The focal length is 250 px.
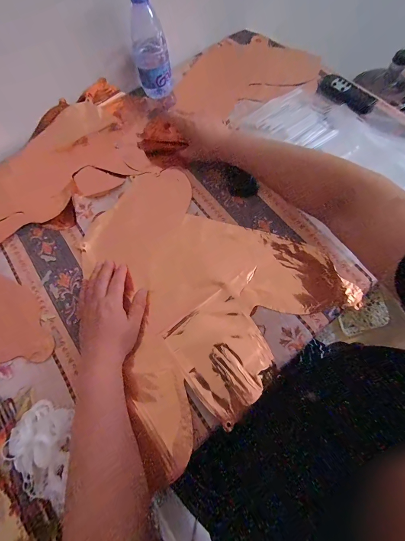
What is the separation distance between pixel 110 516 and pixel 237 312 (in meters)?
0.271

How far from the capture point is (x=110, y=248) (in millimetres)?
408

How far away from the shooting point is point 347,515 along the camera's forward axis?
0.246m

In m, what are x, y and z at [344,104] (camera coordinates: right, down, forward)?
(0.275, -0.320, 0.480)

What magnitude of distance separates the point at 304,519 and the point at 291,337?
0.187 meters

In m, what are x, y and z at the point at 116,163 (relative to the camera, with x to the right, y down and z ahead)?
(-0.163, -0.201, 0.468)

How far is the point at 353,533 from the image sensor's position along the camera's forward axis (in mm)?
236

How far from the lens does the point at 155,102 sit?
0.529 metres

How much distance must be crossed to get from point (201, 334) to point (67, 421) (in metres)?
0.202

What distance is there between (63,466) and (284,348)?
0.309 m

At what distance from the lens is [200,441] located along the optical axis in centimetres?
30.7

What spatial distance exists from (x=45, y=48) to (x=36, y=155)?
338mm

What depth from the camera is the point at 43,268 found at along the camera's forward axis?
0.406 m

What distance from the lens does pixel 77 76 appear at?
2.101 ft

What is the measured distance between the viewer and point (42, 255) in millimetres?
413

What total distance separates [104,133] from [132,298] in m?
0.353

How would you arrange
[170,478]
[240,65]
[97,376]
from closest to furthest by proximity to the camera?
1. [170,478]
2. [97,376]
3. [240,65]

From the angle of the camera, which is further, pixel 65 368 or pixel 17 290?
pixel 17 290

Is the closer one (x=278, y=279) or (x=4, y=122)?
(x=278, y=279)

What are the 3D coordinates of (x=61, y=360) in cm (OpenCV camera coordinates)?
(-20.1, 12.9, 35.4)

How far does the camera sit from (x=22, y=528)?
10.73 inches

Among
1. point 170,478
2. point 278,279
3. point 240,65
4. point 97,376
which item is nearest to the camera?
point 170,478

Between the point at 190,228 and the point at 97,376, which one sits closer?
the point at 97,376
